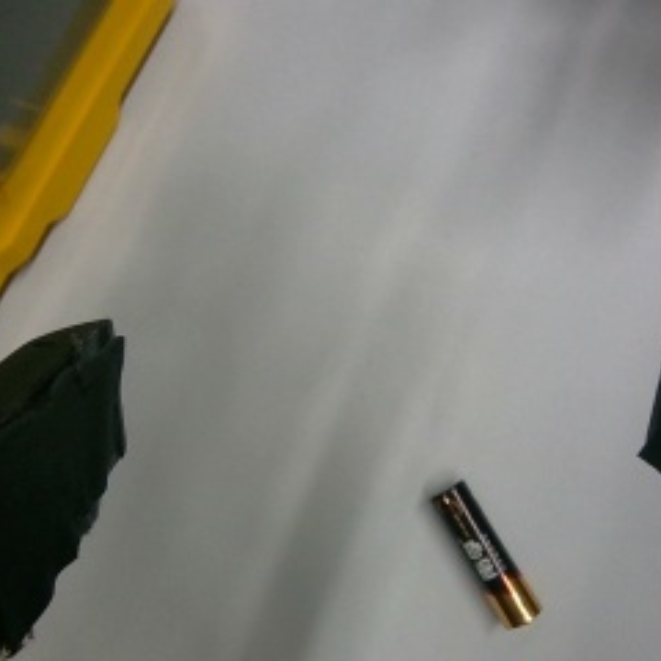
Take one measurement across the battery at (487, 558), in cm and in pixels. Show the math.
Actual size ≈ 4.8 cm
Opposite edges: (449, 489), (525, 624)
Size in the image = √((525 - 449)² + (624 - 489)²) = 155 px
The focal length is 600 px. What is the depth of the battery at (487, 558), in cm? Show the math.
Depth = focal length × actual size / size in the image = 600 × 4.8 / 155 = 18.6 cm
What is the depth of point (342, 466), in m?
0.220
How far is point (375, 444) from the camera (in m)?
0.222
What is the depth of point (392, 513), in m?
0.215
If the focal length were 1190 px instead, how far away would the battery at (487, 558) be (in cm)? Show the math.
Depth = focal length × actual size / size in the image = 1190 × 4.8 / 155 = 36.9 cm
